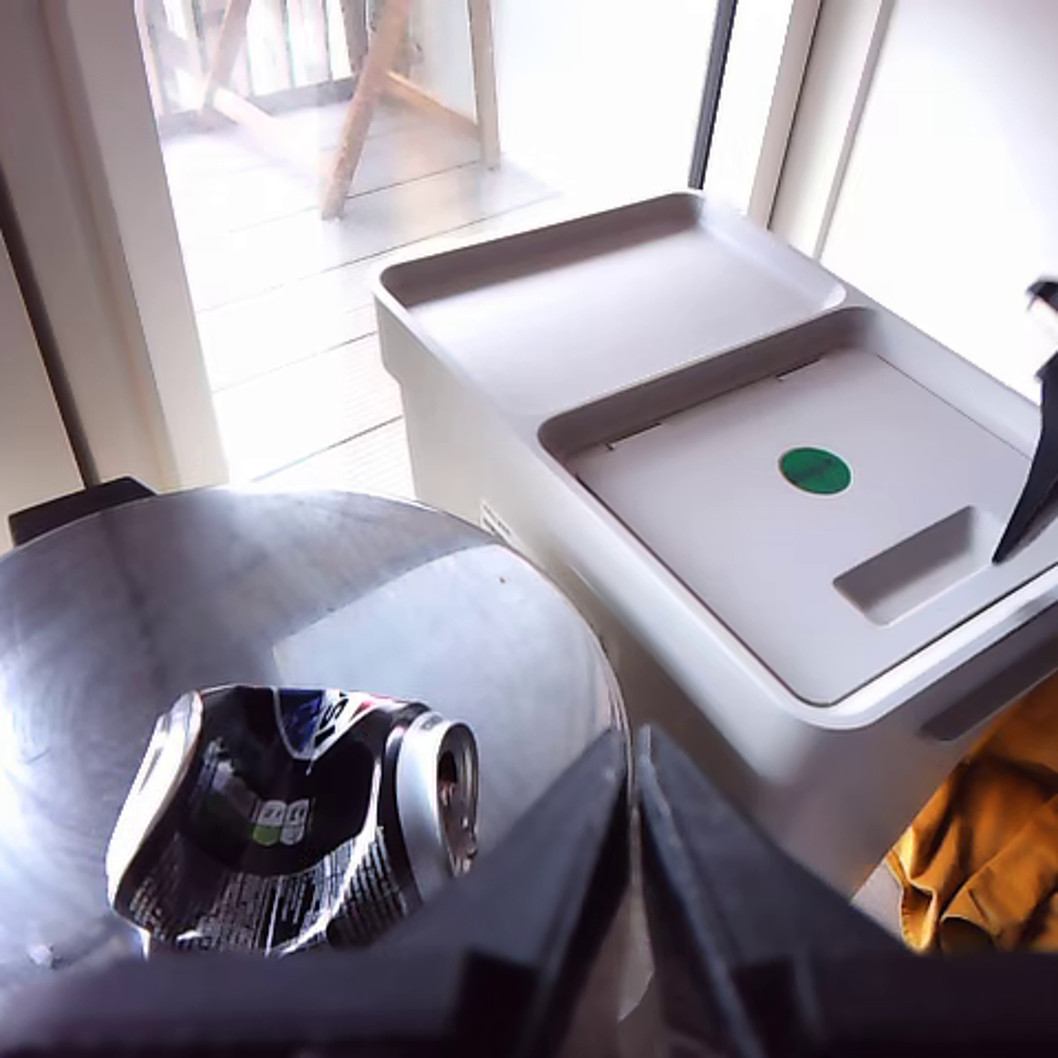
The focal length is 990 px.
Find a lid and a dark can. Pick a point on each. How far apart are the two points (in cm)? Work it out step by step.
Lid: at (829, 505), depth ≈ 48.5 cm
Dark can: at (296, 816), depth ≈ 31.9 cm
Gap across the image ≈ 23.3 cm
Depth gap = 48.5 - 31.9 = 16.6 cm
Straight-line distance = √(gap across the image² + depth gap²) = √(23.3² + 16.6²) = 28.6 cm
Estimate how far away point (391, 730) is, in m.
0.32
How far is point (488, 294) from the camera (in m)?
0.59
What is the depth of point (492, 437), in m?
0.50
